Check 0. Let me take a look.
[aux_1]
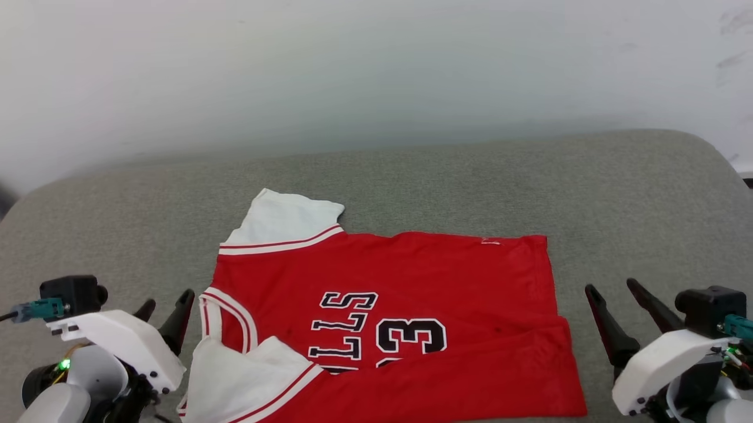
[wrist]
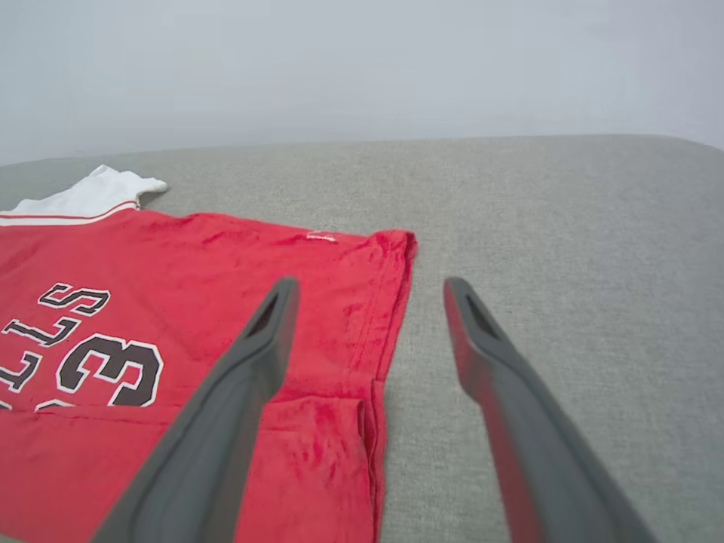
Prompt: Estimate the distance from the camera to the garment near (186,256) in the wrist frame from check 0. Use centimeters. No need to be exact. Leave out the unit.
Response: 31

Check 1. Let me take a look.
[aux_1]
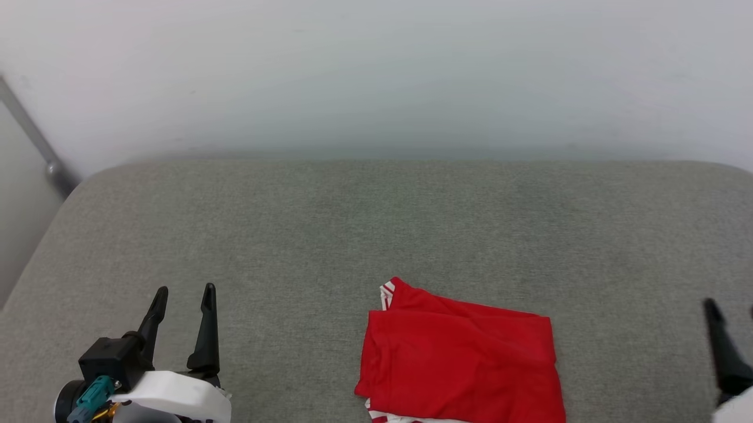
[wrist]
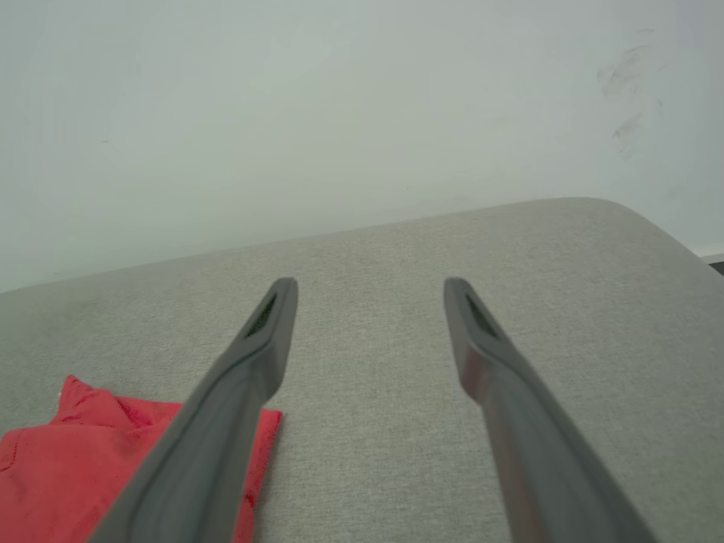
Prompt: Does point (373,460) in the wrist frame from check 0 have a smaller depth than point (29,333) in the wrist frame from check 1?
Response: Yep.

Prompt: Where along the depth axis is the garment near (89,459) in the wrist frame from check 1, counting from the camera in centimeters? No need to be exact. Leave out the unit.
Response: 25

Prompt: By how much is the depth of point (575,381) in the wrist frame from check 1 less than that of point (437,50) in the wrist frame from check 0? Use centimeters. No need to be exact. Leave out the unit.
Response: 24

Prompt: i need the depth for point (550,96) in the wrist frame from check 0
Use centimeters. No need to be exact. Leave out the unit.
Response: 52

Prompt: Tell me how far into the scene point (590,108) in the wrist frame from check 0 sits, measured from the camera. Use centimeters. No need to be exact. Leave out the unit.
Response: 53

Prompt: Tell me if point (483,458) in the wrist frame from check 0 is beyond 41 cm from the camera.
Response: Nope.

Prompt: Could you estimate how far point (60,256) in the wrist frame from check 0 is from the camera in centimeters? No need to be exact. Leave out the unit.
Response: 33

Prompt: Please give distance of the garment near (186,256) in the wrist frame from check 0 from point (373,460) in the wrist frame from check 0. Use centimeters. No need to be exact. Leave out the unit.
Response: 22

